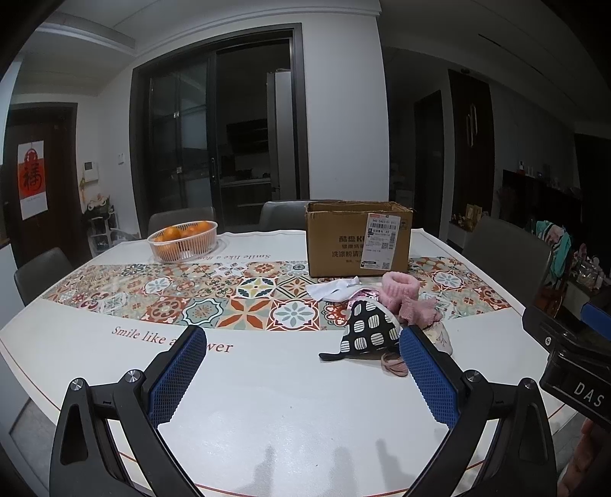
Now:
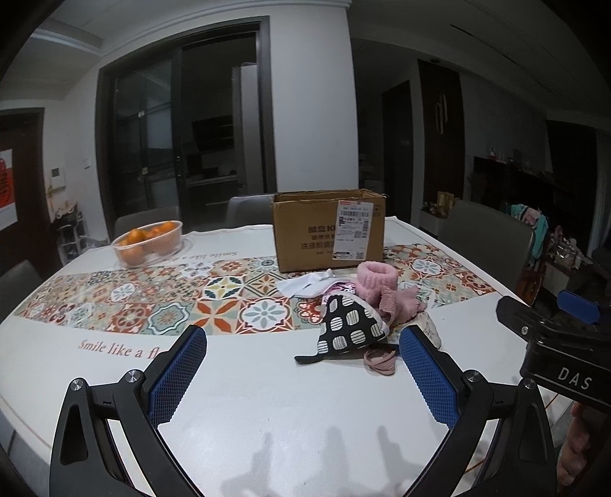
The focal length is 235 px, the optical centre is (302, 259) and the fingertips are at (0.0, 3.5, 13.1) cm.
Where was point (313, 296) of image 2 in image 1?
[340, 300]
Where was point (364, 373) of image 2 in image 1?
[380, 373]
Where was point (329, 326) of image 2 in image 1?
[352, 328]
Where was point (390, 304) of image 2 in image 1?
[409, 312]
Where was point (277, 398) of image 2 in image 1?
[299, 389]
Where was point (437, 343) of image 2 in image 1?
[448, 351]
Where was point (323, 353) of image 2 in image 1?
[345, 352]
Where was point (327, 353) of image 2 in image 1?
[348, 352]
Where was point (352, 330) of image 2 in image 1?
[372, 332]
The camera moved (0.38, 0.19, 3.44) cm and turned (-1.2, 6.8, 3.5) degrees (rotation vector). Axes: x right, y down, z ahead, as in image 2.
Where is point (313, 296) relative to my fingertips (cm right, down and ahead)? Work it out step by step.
Same point in image 1: (340, 300)
Lens distortion: small
Without the rotation = (340, 300) rotated by (1.2, -6.8, -3.5) degrees = (314, 293)
Parallax in y = 293 - 296 = -3 px, too small to triangulate
Estimated depth ≈ 39.2 cm
Right of the camera = (x - centre x) * depth / focal length = (313 - 302) * 39.2 / 235 = 1.8 cm
Down from the camera = (y - centre y) * depth / focal length = (296 - 259) * 39.2 / 235 = 6.2 cm
Offset = (right, down, depth) - fingertips = (1.8, 6.2, 39.2) - (0.0, 3.5, 13.1) = (1.8, 2.7, 26.1) cm
Would closing now pinch that exact spot? no
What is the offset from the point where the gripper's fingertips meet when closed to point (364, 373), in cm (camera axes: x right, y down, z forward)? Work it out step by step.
Same point in image 1: (380, 373)
Lens distortion: too large to triangulate
Estimated depth ≈ 25.4 cm
Right of the camera ≈ 7.4 cm
Down from the camera ≈ 13.7 cm
Offset = (right, down, depth) - fingertips = (7.4, 13.7, 25.4) - (0.0, 3.5, 13.1) = (7.4, 10.2, 12.3) cm
Would closing now pinch that exact spot? no
